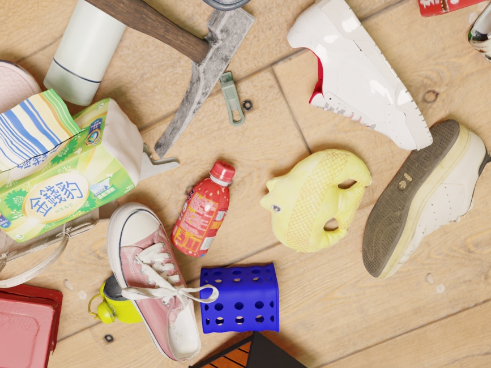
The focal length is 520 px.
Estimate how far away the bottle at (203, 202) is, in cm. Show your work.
Opposite edges: (227, 162), (184, 253)
Actual size parallel to the image plane ≈ 14.4 cm
Size in the image = sqrt((227 - 184)^2 + (253 - 162)^2) = 101 px
Depth = focal length * actual size / size in the image = 520 * 14.4 / 101 = 74.1 cm
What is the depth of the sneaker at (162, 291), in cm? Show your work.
Opposite edges: (107, 227), (200, 342)
Actual size parallel to the image plane ≈ 20.1 cm
Size in the image = sqrt((200 - 107)^2 + (342 - 227)^2) = 148 px
Depth = focal length * actual size / size in the image = 520 * 20.1 / 148 = 70.6 cm
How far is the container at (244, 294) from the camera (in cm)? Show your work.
Opposite edges: (199, 304), (279, 304)
Actual size parallel to the image plane ≈ 12.2 cm
Size in the image = 279 - 199 = 80 px
Depth = focal length * actual size / size in the image = 520 * 12.2 / 80 = 79.3 cm
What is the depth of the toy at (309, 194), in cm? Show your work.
Opposite edges: (272, 230), (369, 170)
Actual size parallel to the image plane ≈ 16.2 cm
Size in the image = sqrt((369 - 272)^2 + (230 - 170)^2) = 114 px
Depth = focal length * actual size / size in the image = 520 * 16.2 / 114 = 73.9 cm
